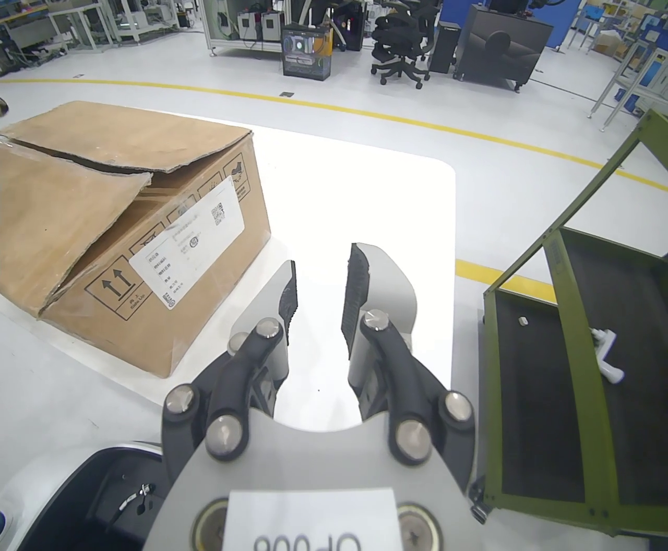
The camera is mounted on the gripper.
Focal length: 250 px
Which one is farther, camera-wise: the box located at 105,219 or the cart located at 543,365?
The cart.

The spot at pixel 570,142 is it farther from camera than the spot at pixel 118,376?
Yep.

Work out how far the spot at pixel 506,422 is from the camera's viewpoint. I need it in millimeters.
657 millimeters.

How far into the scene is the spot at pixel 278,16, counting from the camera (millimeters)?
2566 millimeters.

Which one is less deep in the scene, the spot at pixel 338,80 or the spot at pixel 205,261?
The spot at pixel 205,261.

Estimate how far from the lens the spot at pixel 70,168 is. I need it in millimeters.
203 millimeters.

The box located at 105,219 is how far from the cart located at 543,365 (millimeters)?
1098 millimeters.

